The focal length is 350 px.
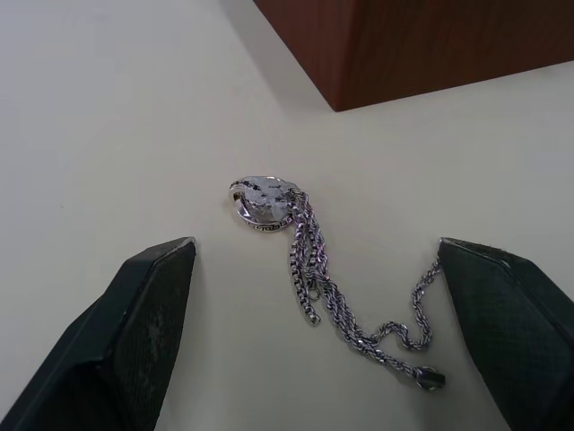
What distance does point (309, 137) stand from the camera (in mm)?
133

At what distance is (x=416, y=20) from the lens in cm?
12.1

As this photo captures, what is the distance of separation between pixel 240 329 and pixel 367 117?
0.096 m

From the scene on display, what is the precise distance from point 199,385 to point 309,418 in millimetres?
26

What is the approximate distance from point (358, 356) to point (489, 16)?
131 mm

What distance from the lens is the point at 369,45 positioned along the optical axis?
12.3 centimetres

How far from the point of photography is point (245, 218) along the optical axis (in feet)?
0.352

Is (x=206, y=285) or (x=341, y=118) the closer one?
(x=206, y=285)

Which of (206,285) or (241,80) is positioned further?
(241,80)

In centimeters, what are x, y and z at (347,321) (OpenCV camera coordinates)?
(1.5, 2.8, 9.0)

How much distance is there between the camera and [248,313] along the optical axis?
9.2 centimetres

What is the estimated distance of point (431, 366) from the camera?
0.085 meters

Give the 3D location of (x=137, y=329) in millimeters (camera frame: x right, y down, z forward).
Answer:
(-27, 21, 62)

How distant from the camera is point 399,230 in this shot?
0.108 metres

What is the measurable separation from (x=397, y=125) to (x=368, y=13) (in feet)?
0.143

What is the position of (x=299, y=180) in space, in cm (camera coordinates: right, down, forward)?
(0.4, -1.1, 11.9)

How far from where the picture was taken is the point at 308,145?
13.1 centimetres

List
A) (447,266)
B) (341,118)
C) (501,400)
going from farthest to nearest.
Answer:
1. (341,118)
2. (447,266)
3. (501,400)

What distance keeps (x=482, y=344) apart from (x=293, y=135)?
3.58 inches

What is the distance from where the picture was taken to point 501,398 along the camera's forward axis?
7.0 centimetres

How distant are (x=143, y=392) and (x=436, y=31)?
143mm

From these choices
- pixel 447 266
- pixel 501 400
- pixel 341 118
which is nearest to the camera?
pixel 501 400

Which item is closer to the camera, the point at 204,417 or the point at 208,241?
the point at 204,417
